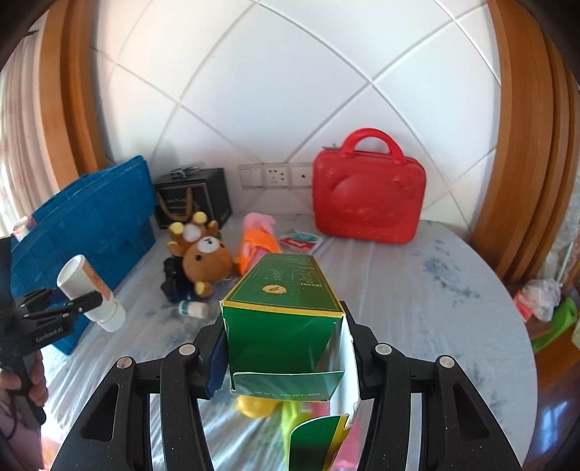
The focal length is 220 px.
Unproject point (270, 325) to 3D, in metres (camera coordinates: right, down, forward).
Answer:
(-0.007, 0.033, 0.090)

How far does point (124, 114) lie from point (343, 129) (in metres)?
0.824

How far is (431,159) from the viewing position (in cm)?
55.6

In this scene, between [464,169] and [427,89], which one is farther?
[464,169]

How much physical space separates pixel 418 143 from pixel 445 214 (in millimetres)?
285

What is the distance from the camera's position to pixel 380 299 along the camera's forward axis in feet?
1.451

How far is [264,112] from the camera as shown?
0.570 metres

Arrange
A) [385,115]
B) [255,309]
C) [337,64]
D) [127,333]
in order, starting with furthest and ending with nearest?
[385,115], [337,64], [127,333], [255,309]

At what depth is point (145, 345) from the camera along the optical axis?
0.378 meters

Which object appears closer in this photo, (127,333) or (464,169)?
(127,333)

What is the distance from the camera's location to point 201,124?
0.610m

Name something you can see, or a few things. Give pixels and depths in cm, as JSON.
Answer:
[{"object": "tablecloth", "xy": [416, 297], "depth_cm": 43.2}, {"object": "green box", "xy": [286, 312], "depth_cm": 9.0}]

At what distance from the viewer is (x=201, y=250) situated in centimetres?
46.7

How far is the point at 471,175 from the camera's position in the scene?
53.9 centimetres

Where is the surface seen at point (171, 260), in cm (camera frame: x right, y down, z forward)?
(-31.8, 3.8, 55.6)

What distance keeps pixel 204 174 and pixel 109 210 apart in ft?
1.042

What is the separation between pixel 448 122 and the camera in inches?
18.28

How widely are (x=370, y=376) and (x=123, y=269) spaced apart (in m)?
0.698
